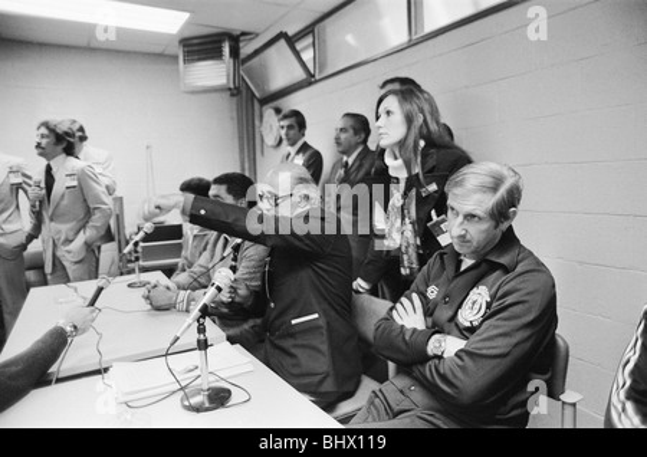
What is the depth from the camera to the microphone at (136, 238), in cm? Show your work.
Edge pixels: (122, 254), (153, 223)
True span across the view ≈ 17.2 cm
Apparent span = √((153 - 122)² + (254 - 223)²) = 44 px
Focal length ≈ 450 px
Depth = focal length · true span / apparent span = 450 · 17.2 / 44 = 175.9 cm
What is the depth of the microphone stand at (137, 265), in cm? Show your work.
Edge pixels: (134, 246), (144, 287)
True span across the view ≈ 22.6 cm
Apparent span = √((144 - 134)² + (287 - 246)²) = 42 px
Depth = focal length · true span / apparent span = 450 · 22.6 / 42 = 242.1 cm
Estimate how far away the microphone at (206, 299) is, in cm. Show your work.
Edge pixels: (231, 270), (167, 346)
True span across the view ≈ 24.9 cm
Apparent span = √((231 - 167)² + (346 - 270)²) = 99 px
Depth = focal length · true span / apparent span = 450 · 24.9 / 99 = 113.2 cm
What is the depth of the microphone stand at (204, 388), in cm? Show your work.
Edge pixels: (204, 314), (184, 409)
True span across the view ≈ 24.2 cm
Apparent span = √((204 - 184)² + (409 - 314)²) = 97 px
Depth = focal length · true span / apparent span = 450 · 24.2 / 97 = 112.3 cm
